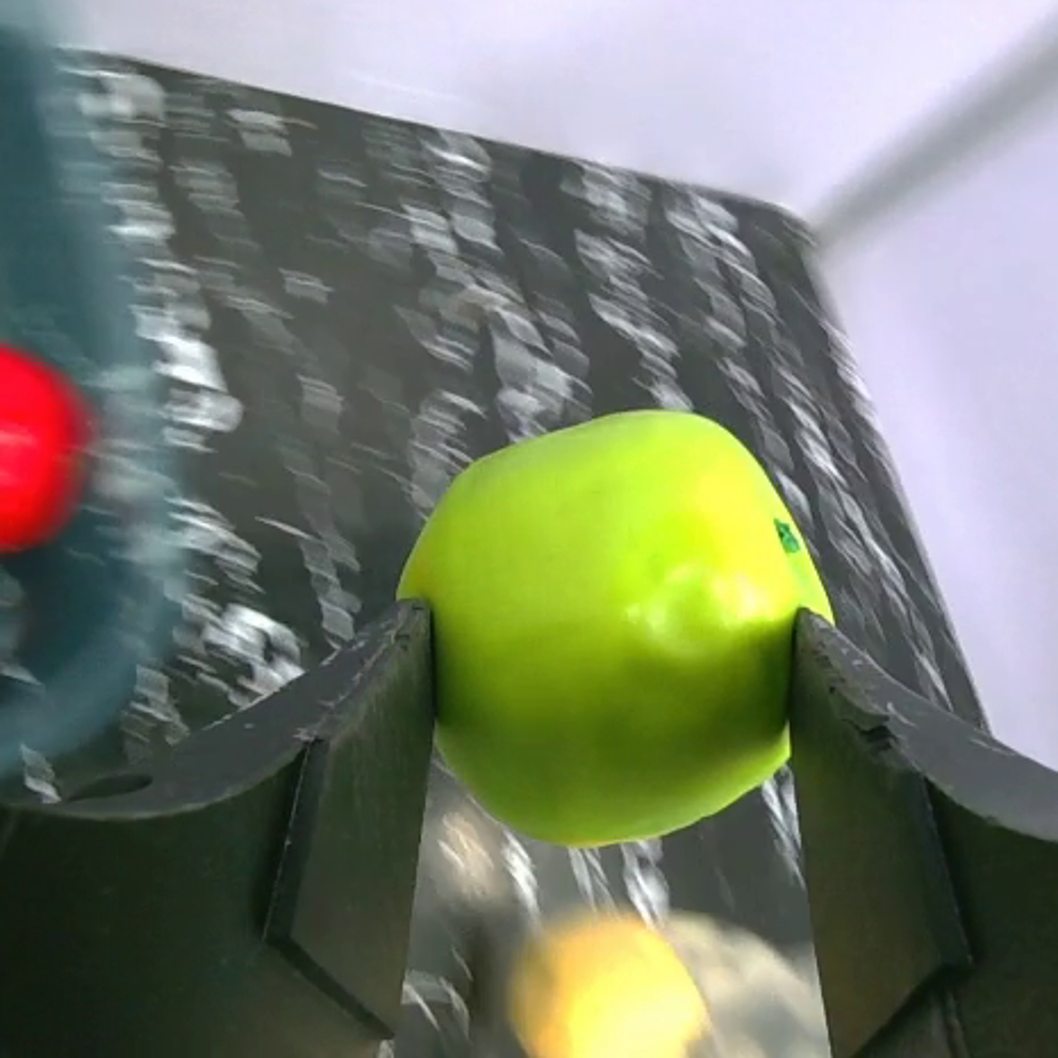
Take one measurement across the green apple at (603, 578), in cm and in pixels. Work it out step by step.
True size ≈ 7.3 cm
Opposite edges: (559, 432), (679, 826)
Apparent size = √((679 - 559)² + (826 - 432)²) = 412 px
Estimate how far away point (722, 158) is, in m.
0.728
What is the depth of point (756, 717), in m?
0.141
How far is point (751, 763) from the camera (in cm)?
14.6
